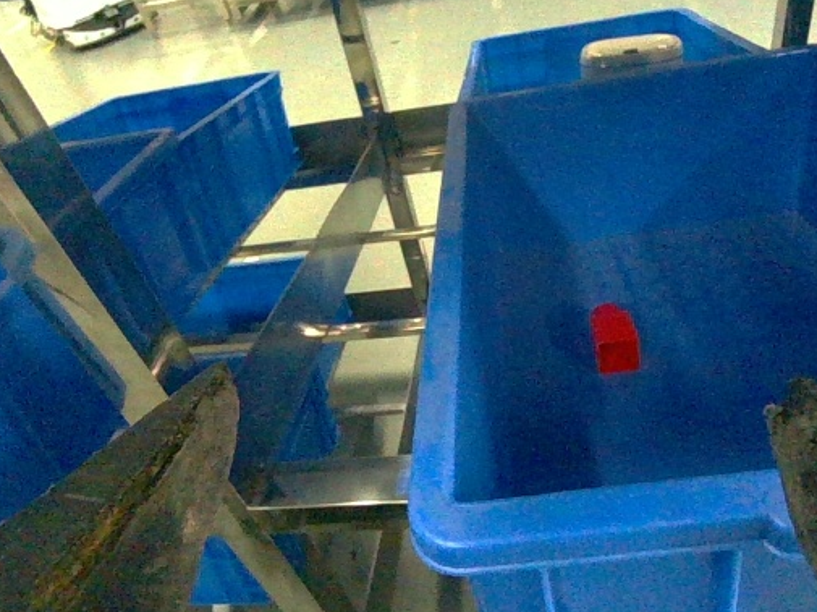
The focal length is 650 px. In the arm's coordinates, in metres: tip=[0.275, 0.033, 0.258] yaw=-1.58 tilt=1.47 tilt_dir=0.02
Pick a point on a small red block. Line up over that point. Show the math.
Small red block: pixel (617, 339)
Going straight down, the gripper lands: below the image
Offset right in the image: about 0.062 m
Offset up in the image: about 0.293 m
Image right, in the arm's axes = (cos(yaw), sin(yaw)) = (cos(-1.58), sin(-1.58)) = (-0.009, -1.000)
Image up, in the arm's axes = (-sin(yaw), cos(yaw)) = (1.000, -0.009)
Move = offset right * image right + offset up * image up = 0.062 * (-0.009, -1.000) + 0.293 * (1.000, -0.009) = (0.292, -0.065) m
Goal = tip + move = (0.275, 0.033) + (0.292, -0.065) = (0.567, -0.032) m
Length of the move = sqrt(0.292^2 + (-0.065)^2) = 0.299 m
Lined up to begin with (within 0.02 m)? 0.299 >= 0.02, so no
